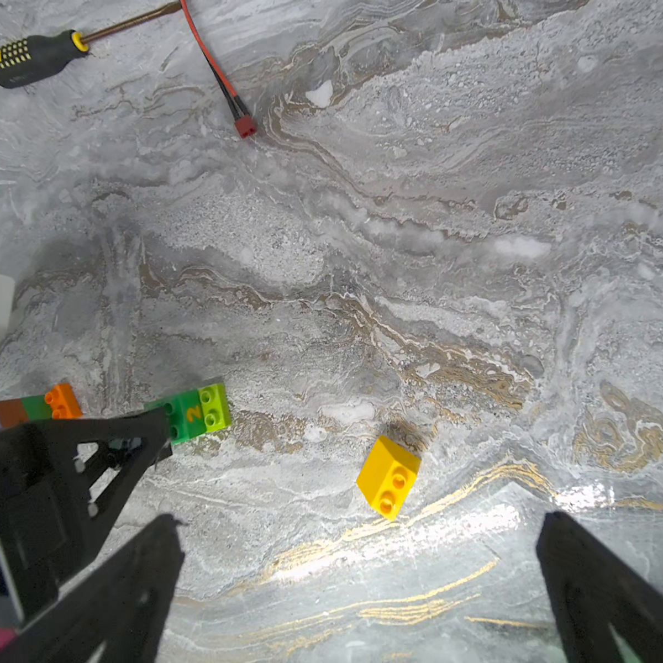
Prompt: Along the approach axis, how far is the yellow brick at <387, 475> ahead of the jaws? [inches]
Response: about 4.0 in

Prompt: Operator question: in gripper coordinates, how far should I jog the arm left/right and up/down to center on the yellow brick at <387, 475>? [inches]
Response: right: 0.5 in; down: 3.6 in

